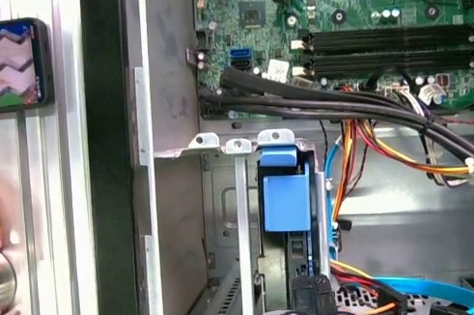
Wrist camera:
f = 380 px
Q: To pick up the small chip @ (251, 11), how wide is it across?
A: ~2 cm.
